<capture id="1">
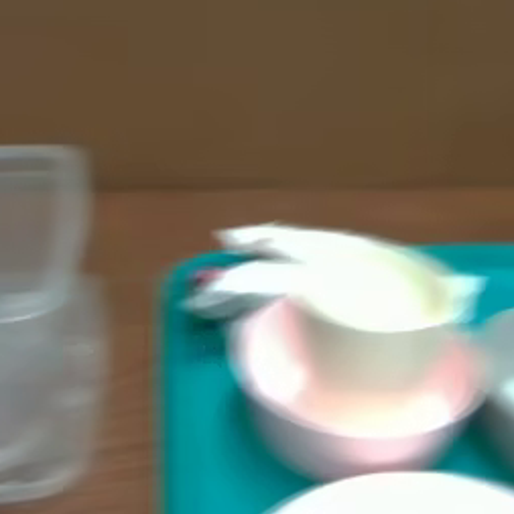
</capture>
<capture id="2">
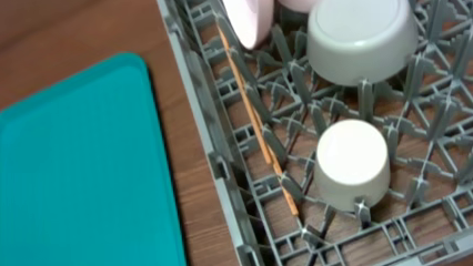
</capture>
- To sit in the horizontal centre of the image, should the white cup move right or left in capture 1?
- Left.
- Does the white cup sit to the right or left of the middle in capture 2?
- Right.
